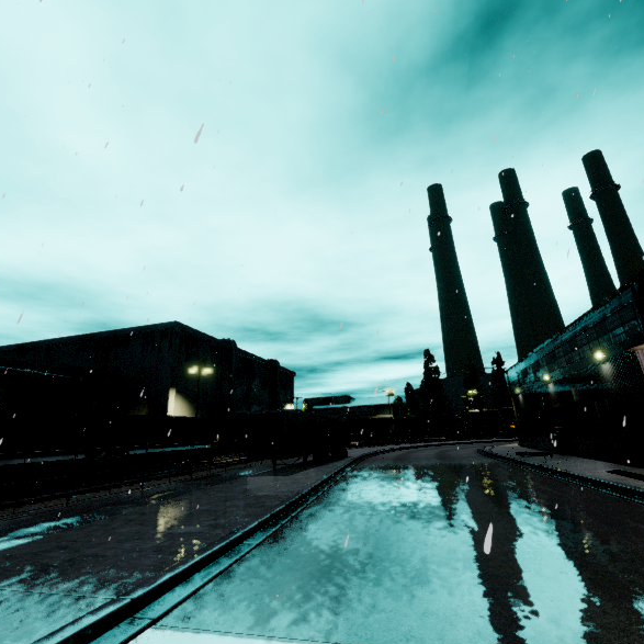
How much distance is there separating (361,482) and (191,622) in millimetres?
14472

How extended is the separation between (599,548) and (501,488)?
7.81 meters

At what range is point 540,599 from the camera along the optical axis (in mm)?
5295

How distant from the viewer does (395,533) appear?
899 cm

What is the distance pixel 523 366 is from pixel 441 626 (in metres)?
33.1

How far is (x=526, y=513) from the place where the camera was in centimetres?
1032

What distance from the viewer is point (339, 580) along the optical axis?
630 centimetres

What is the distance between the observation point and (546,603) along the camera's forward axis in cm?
516

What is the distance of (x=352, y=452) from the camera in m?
40.4

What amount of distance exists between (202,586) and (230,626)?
5.32 ft

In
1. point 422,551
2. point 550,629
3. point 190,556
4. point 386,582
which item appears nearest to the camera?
point 550,629

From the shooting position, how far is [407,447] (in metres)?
47.2

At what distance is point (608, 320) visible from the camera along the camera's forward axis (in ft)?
59.0

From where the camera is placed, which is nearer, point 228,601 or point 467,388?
point 228,601

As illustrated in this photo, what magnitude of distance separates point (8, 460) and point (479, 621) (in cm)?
2173

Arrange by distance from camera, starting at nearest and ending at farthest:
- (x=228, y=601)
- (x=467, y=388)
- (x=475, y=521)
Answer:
(x=228, y=601), (x=475, y=521), (x=467, y=388)

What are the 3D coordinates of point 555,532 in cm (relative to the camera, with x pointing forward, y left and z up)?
(844, -556, -505)

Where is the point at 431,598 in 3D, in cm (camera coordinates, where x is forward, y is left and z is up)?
(549, -169, -428)

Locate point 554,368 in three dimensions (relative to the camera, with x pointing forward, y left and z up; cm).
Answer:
(2596, -1716, -351)

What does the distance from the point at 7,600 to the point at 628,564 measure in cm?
1043

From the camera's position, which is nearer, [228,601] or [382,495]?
[228,601]

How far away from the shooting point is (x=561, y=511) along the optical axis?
10373 mm
